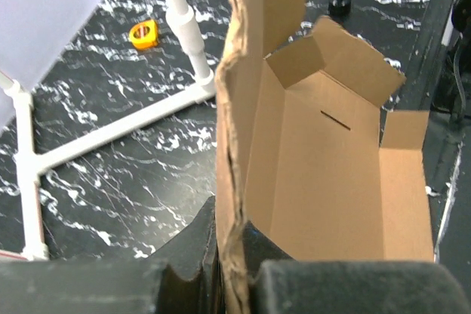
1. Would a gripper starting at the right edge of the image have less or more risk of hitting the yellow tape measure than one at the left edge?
less
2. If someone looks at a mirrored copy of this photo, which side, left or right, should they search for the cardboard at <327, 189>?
left
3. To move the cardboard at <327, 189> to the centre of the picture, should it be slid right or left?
left
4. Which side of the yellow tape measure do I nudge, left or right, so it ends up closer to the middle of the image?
left
